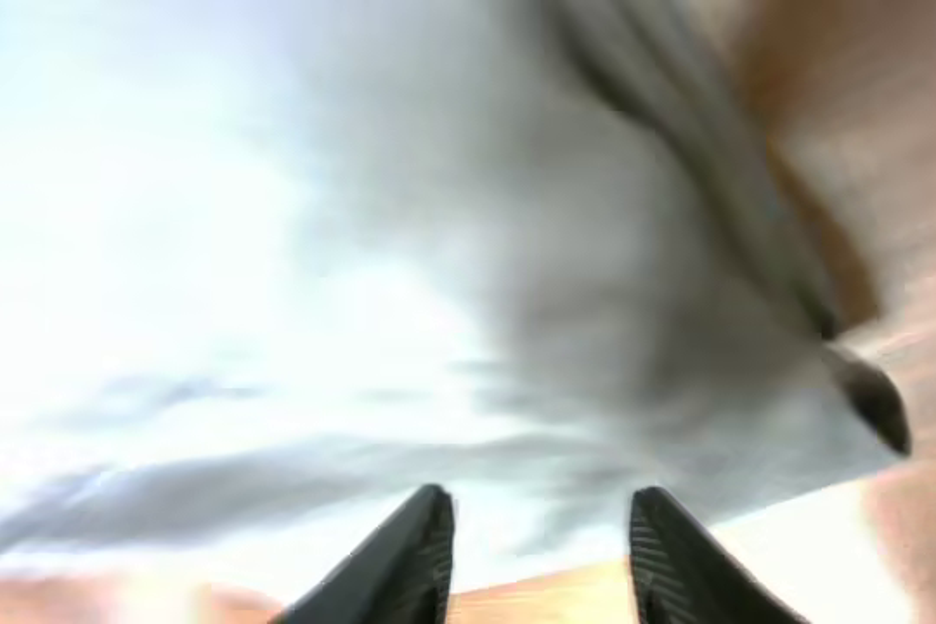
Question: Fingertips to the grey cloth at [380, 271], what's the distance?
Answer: 67mm

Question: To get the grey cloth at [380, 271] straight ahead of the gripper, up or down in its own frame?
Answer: up

